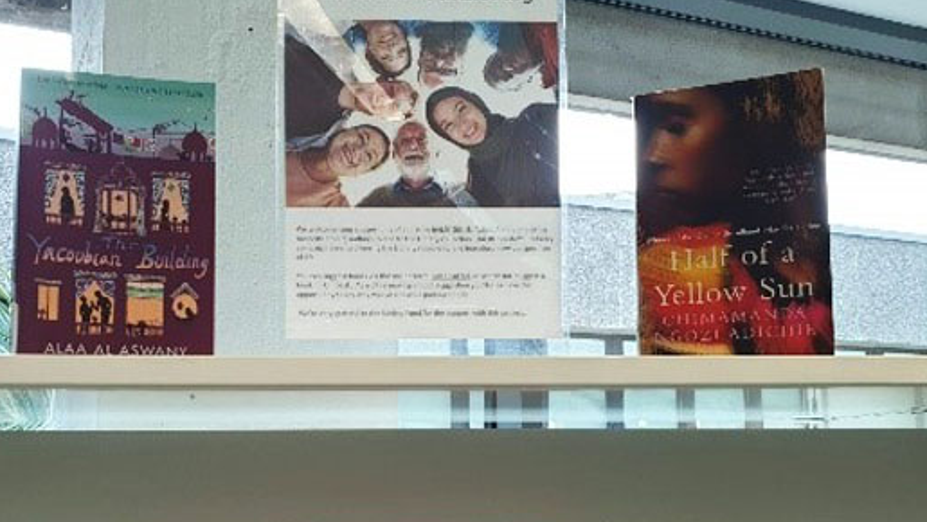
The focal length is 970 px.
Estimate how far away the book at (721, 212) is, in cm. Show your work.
Edges: (735, 80), (735, 354)
True span ~ 27.3 cm
Span in the image = 354 - 80 = 274 px
Depth = focal length * true span / span in the image = 970 * 27.3 / 274 = 96.6 cm
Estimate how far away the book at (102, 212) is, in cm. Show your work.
Edges: (114, 75), (114, 354)
True span ~ 26.5 cm
Span in the image = 354 - 75 = 279 px
Depth = focal length * true span / span in the image = 970 * 26.5 / 279 = 92.1 cm
